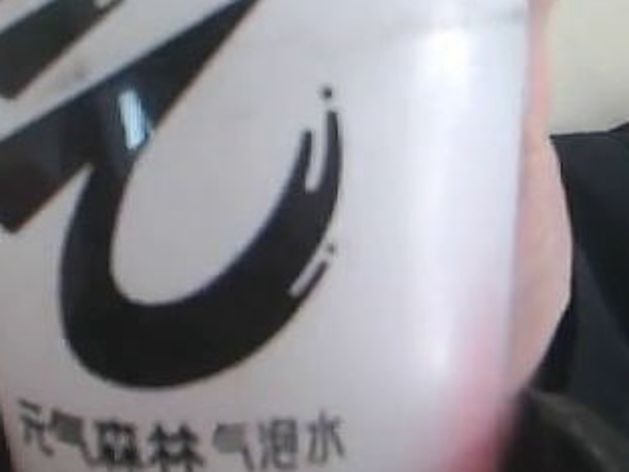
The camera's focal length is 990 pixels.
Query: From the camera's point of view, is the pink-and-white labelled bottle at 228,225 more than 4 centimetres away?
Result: Yes.
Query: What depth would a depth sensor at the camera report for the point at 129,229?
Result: Around 8.1 centimetres.
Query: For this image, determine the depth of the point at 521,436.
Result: Around 11.8 centimetres.
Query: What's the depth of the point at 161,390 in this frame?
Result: Around 8.5 centimetres.
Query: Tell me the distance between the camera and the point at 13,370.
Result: Around 9.0 centimetres.
